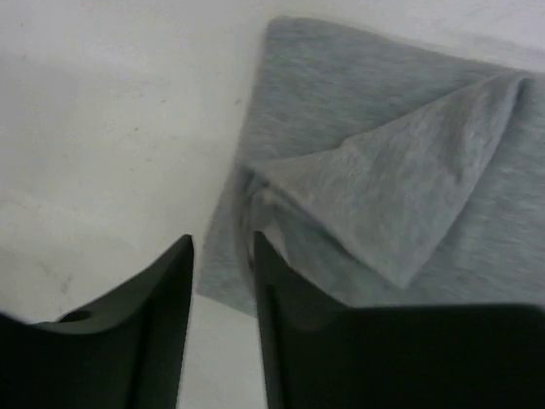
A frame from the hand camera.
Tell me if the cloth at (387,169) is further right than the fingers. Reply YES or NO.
YES

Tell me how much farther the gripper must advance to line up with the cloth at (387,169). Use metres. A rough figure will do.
0.06

